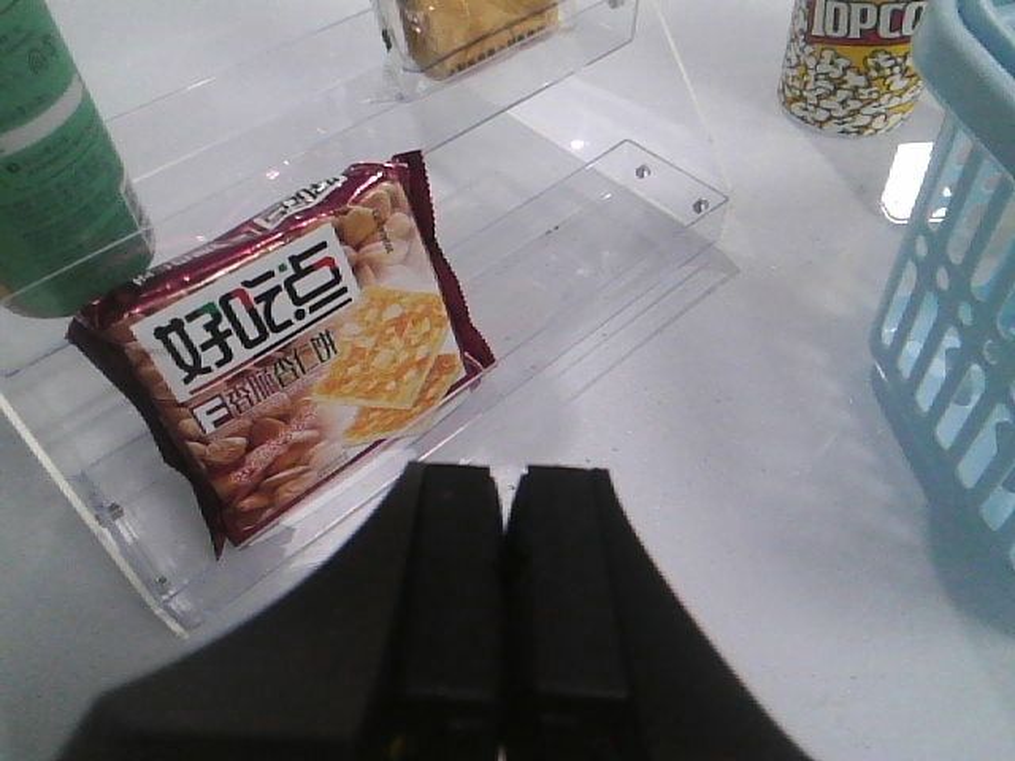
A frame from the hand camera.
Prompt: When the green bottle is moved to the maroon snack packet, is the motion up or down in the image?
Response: Down.

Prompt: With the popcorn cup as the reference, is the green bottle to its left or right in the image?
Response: Left.

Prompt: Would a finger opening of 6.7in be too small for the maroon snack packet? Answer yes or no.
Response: No.

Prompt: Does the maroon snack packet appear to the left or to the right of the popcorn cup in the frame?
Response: Left.

